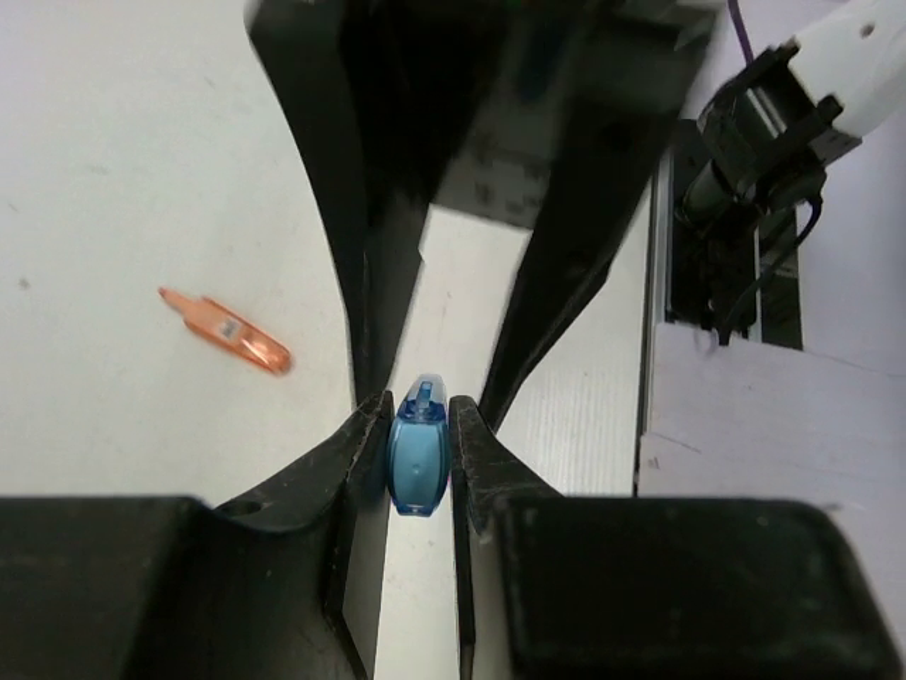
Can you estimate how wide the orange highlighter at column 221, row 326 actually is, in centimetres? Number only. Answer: 2.6
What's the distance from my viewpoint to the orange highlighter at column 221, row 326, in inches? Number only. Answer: 16.1
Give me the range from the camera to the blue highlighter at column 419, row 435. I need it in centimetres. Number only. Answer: 11.9
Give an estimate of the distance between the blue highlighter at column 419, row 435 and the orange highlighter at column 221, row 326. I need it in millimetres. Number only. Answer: 331
